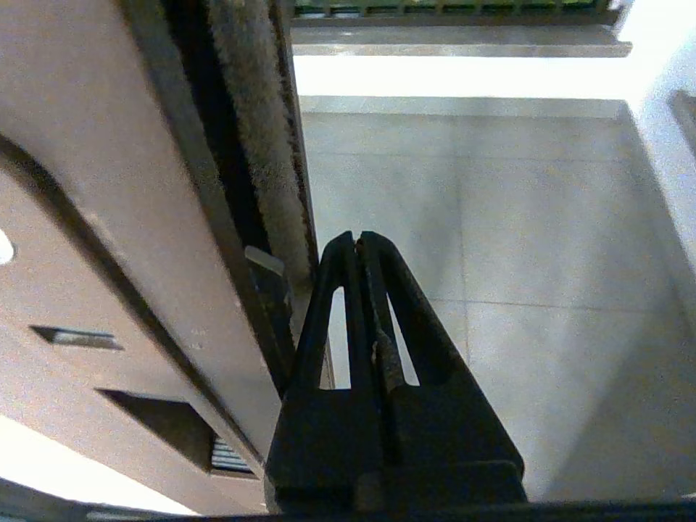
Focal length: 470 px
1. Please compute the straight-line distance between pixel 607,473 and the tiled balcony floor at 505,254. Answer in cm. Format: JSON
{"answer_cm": 66}
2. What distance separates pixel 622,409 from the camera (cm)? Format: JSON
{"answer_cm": 124}
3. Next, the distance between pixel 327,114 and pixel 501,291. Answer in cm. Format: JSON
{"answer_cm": 96}
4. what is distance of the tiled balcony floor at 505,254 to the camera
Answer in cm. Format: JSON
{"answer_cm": 151}
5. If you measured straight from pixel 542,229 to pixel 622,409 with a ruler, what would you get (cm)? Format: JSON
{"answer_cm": 59}
